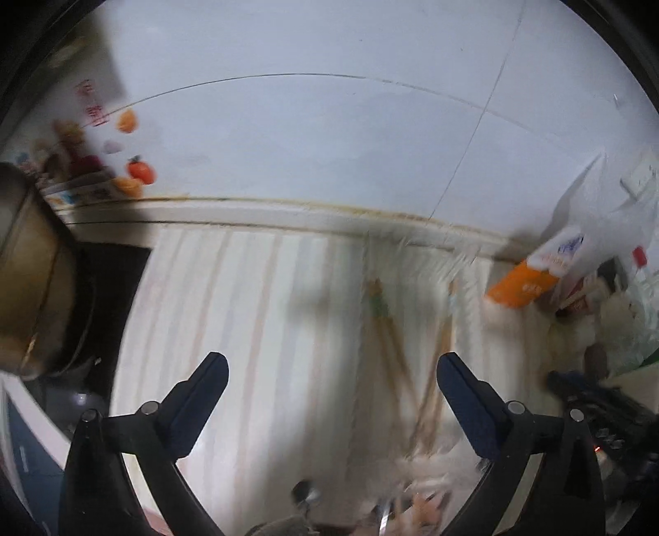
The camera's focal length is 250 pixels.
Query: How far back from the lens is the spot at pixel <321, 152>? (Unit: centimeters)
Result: Approximately 26.2 centimeters.
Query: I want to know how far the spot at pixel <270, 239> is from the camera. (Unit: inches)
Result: Approximately 14.6 inches.
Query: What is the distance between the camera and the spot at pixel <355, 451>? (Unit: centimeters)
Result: Approximately 25.3 centimeters.
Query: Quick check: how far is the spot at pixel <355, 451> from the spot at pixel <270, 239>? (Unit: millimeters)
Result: Approximately 315 millimeters.
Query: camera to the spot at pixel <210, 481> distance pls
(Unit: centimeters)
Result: Approximately 21.8 centimeters.
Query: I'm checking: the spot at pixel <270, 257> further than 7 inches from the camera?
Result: Yes.
